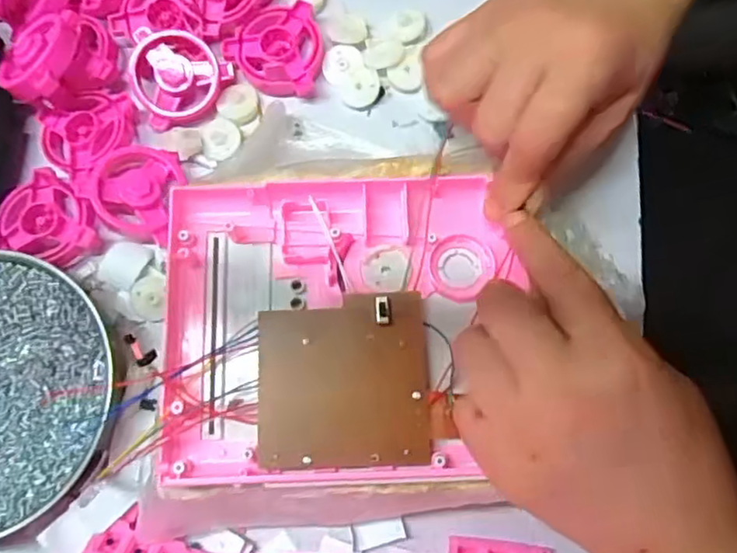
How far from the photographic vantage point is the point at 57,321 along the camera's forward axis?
30.7 cm

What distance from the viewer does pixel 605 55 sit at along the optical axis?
0.241 m

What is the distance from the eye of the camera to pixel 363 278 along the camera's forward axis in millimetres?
289

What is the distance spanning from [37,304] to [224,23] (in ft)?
0.588

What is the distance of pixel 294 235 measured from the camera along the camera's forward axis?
0.294 metres

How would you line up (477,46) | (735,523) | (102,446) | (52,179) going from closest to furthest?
(735,523) < (477,46) < (102,446) < (52,179)

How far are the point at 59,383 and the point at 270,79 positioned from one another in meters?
0.191

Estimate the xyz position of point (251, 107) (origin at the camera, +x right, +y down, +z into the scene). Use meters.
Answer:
(-0.066, -0.095, 0.346)

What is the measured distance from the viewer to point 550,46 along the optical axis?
25.1cm

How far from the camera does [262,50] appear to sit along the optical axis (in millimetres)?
342

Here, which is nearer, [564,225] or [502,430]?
[502,430]

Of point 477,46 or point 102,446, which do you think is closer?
point 477,46

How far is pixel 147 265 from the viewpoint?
32.5 centimetres

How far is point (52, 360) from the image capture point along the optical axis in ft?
1.004

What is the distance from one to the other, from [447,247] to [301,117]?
11.8cm

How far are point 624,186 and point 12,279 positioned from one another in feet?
1.039

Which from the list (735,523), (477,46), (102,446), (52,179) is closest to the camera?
(735,523)

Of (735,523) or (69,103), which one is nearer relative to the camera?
(735,523)

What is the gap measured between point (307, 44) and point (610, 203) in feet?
0.620

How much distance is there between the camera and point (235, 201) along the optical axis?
0.293 metres

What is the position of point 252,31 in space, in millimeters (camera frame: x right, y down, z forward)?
(-64, -136, 345)

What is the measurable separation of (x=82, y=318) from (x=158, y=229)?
58mm

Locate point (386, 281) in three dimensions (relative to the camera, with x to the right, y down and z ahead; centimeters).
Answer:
(0.8, 0.2, 29.0)
